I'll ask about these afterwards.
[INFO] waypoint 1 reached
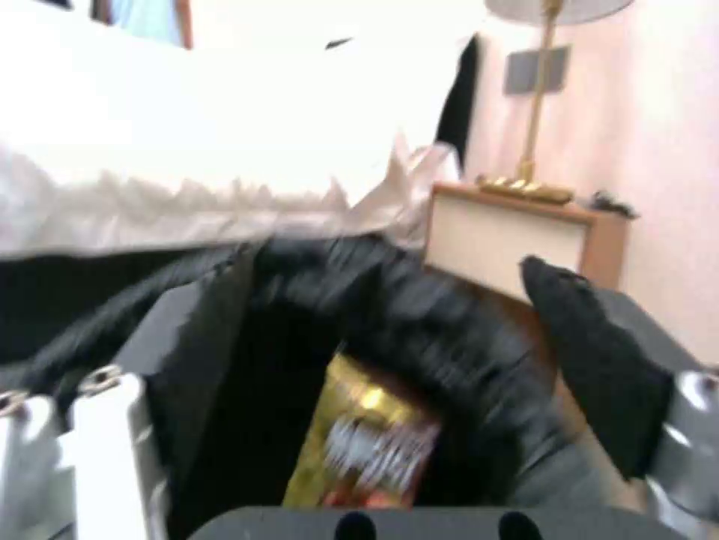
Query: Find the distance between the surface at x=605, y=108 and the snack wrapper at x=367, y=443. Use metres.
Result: 1.078
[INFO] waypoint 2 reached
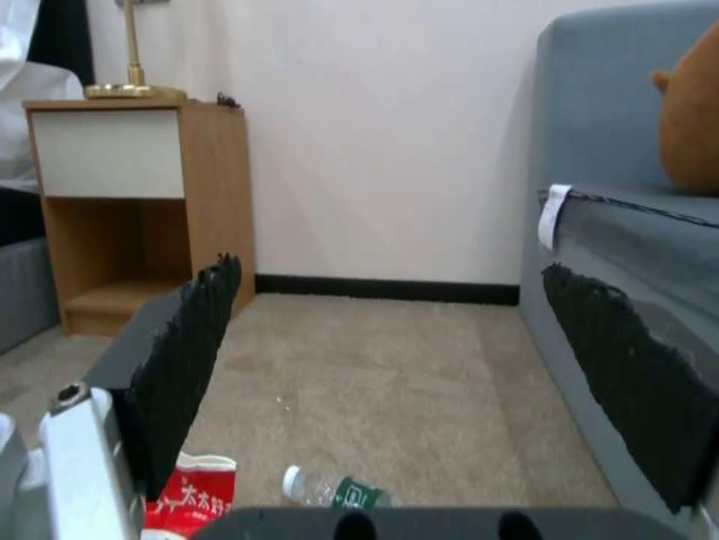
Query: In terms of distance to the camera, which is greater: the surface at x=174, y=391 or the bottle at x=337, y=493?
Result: bottle at x=337, y=493
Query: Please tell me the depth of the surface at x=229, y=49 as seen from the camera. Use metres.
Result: 1.098
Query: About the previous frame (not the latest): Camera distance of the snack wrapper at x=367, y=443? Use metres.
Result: 0.221
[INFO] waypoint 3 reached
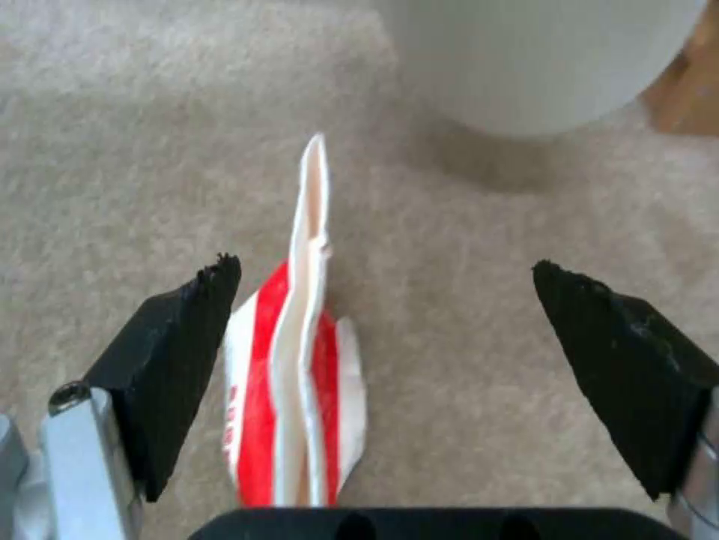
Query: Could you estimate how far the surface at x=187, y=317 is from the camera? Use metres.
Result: 0.090
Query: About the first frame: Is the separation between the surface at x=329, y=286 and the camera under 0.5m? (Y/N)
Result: Y
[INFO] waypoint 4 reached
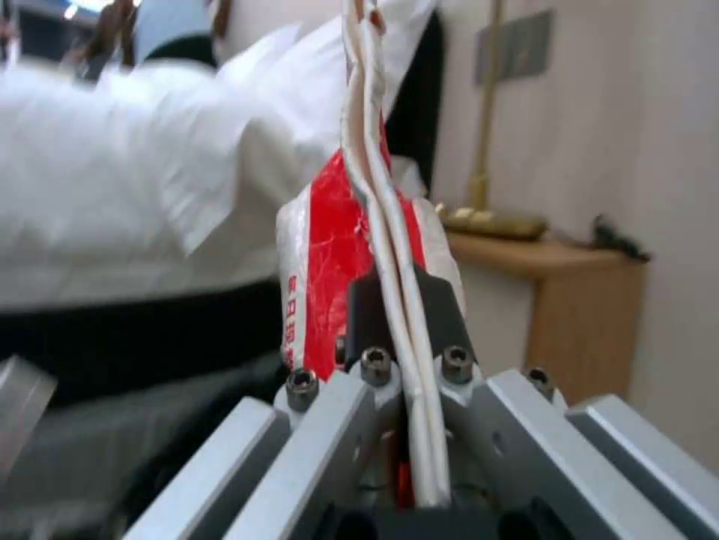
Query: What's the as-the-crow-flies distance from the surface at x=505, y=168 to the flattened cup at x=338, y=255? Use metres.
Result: 0.759
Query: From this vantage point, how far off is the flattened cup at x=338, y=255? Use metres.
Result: 0.159
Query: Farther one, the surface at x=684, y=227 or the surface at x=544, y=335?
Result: surface at x=684, y=227
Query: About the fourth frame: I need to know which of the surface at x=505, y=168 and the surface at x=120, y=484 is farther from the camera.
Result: surface at x=505, y=168
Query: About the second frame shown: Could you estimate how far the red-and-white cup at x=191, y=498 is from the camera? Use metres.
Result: 0.482
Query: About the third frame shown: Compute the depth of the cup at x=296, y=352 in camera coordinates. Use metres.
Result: 0.152
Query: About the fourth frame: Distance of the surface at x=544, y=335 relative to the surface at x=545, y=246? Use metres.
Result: 0.144
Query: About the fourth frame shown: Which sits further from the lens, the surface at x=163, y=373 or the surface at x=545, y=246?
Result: surface at x=163, y=373
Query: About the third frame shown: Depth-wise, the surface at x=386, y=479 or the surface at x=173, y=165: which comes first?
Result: surface at x=386, y=479
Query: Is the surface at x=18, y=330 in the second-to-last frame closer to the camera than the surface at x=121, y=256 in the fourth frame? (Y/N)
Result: Y
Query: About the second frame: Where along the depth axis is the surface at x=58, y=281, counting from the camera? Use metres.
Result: 0.923
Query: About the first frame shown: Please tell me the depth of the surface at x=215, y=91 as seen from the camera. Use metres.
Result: 0.626
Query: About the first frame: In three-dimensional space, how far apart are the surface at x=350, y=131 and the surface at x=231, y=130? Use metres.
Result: 0.241
